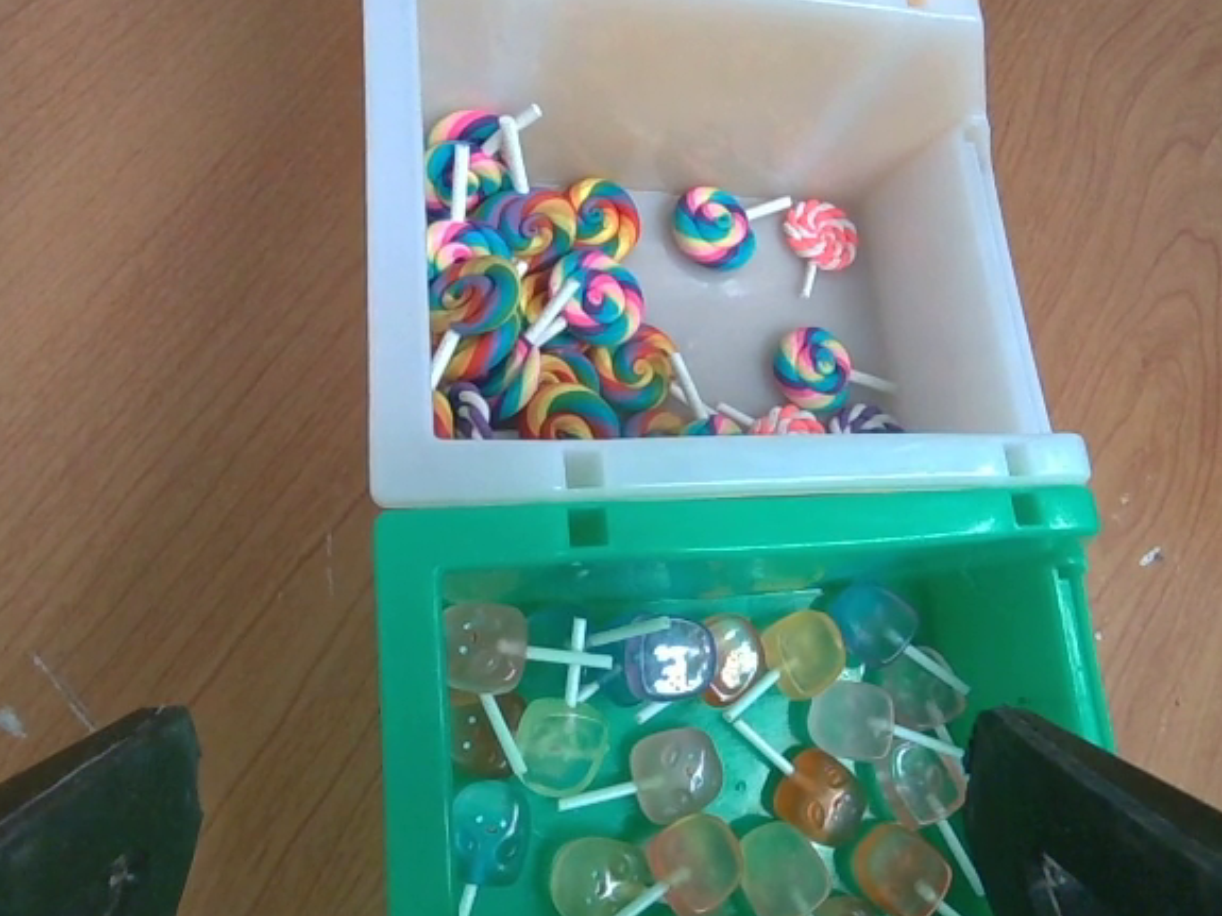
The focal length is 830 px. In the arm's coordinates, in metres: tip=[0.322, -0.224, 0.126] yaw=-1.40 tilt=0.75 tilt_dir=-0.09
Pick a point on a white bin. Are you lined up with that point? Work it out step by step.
White bin: at (683, 66)
Going straight down, the gripper lands at: (482, 734)
Offset right in the picture: about 0.039 m
Offset up in the picture: about 0.155 m
Picture right, in the arm's axes = (cos(yaw), sin(yaw)) = (cos(-1.40), sin(-1.40)) = (0.170, -0.985)
Picture up, in the arm's axes = (-sin(yaw), cos(yaw)) = (0.985, 0.170)
Move = offset right * picture right + offset up * picture up = 0.039 * (0.170, -0.985) + 0.155 * (0.985, 0.170) = (0.159, -0.012) m
Goal = tip + move = (0.322, -0.224) + (0.159, -0.012) = (0.481, -0.236) m
Distance to move = sqrt(0.159^2 + (-0.012)^2) = 0.159 m
Lined up (within 0.02 m)? 0.159 >= 0.02, so no
